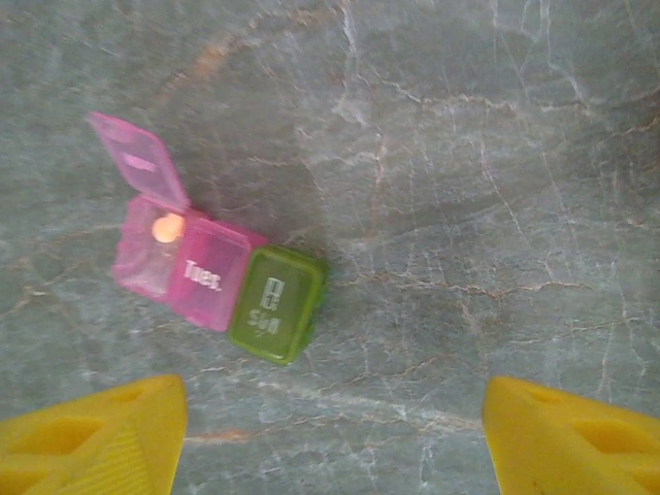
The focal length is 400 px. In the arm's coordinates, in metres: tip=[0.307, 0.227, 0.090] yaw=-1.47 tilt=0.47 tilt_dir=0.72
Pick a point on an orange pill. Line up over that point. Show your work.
Orange pill: at (167, 228)
Where the gripper would land: (385, 319)
Offset right in the picture: about -0.089 m
Offset up in the picture: about 0.036 m
Picture right, in the arm's axes = (cos(yaw), sin(yaw)) = (cos(-1.47), sin(-1.47)) = (0.101, -0.995)
Picture up, in the arm's axes = (-sin(yaw), cos(yaw)) = (0.995, 0.101)
Move = offset right * picture right + offset up * picture up = -0.089 * (0.101, -0.995) + 0.036 * (0.995, 0.101) = (0.027, 0.092) m
Target = tip + move = (0.307, 0.227) + (0.027, 0.092) = (0.334, 0.319) m
Distance to move = sqrt(0.027^2 + 0.092^2) = 0.096 m
Already lined up (within 0.02 m)? 0.096 >= 0.02, so no
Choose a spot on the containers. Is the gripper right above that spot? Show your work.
Containers: at (211, 273)
Where the gripper would land: (385, 319)
Offset right in the picture: about -0.062 m
Offset up in the picture: about 0.019 m
Picture right, in the arm's axes = (cos(yaw), sin(yaw)) = (cos(-1.47), sin(-1.47)) = (0.101, -0.995)
Picture up, in the arm's axes = (-sin(yaw), cos(yaw)) = (0.995, 0.101)
Move = offset right * picture right + offset up * picture up = -0.062 * (0.101, -0.995) + 0.019 * (0.995, 0.101) = (0.013, 0.064) m
Target = tip + move = (0.307, 0.227) + (0.013, 0.064) = (0.320, 0.291) m
Distance to move = sqrt(0.013^2 + 0.064^2) = 0.065 m
Lined up (within 0.02 m)? 0.065 >= 0.02, so no
